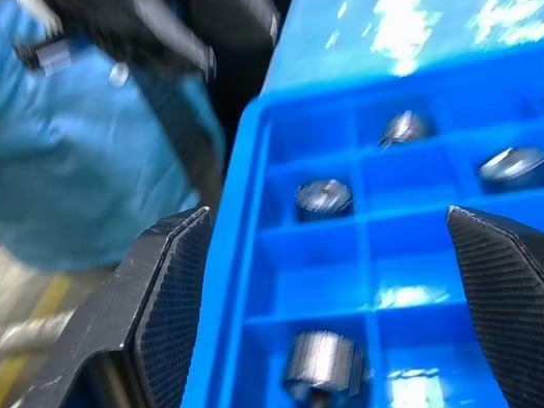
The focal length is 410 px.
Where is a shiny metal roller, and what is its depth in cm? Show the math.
Location: (324, 373)
Endpoints: (284, 372), (364, 372)
Apparent size = 364 - 284 = 80 px
Actual size ≈ 3.1 cm
Distance = focal length × actual size / apparent size = 410 × 3.1 / 80 = 15.9 cm
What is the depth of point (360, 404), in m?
0.16
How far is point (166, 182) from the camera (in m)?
0.56
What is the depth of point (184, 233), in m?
0.08
